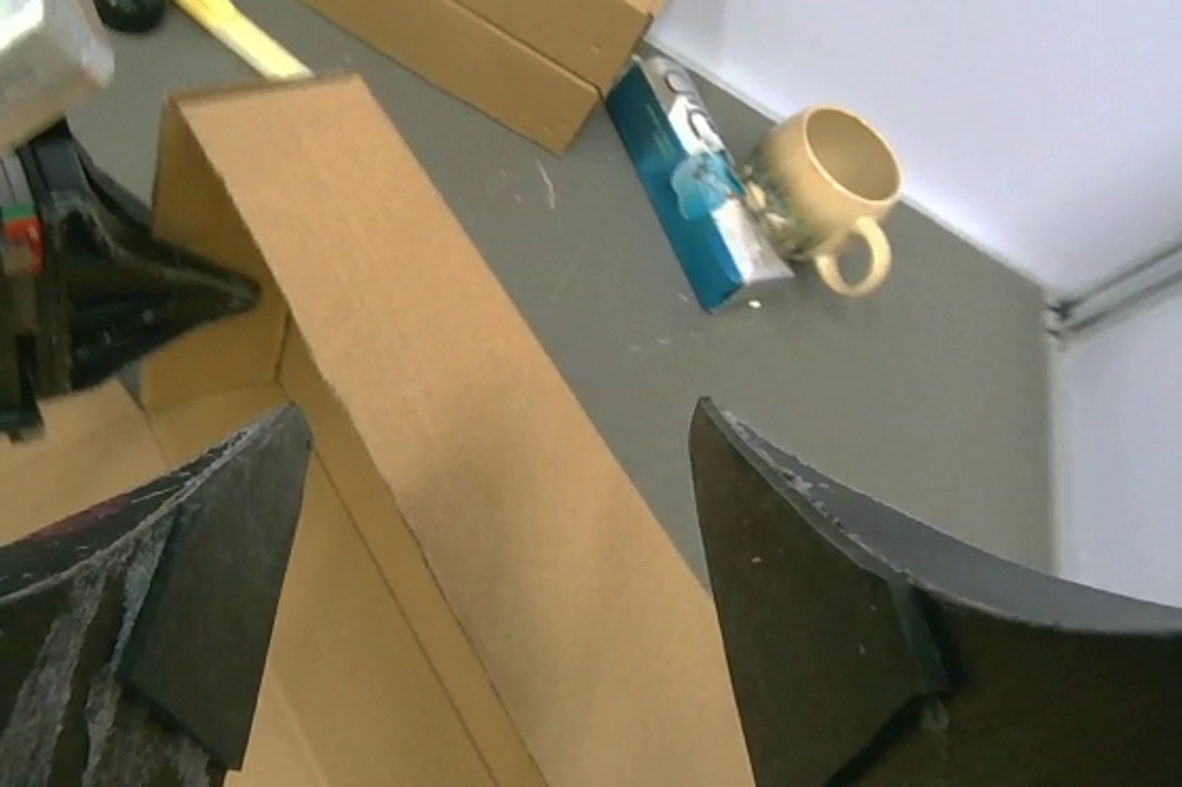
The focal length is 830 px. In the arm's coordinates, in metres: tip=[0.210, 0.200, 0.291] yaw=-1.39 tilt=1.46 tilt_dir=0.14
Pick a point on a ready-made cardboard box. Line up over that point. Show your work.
Ready-made cardboard box: at (499, 638)
Where the gripper would land: (410, 535)
Error right in the image ≈ 0.024 m
Error up in the image ≈ -0.022 m
Image right, in the arm's axes = (cos(yaw), sin(yaw)) = (cos(-1.39), sin(-1.39)) = (0.180, -0.984)
Image up, in the arm's axes = (-sin(yaw), cos(yaw)) = (0.984, 0.180)
Move = error right × image right + error up × image up = 0.024 × (0.180, -0.984) + (-0.022) × (0.984, 0.180) = (-0.017, -0.028) m
Goal = tip + move = (0.210, 0.200) + (-0.017, -0.028) = (0.193, 0.172) m
Distance to move = √((-0.017)² + (-0.028)²) = 0.033 m
Lined up to begin with (within 0.02 m)? 0.033 ≥ 0.02, so no
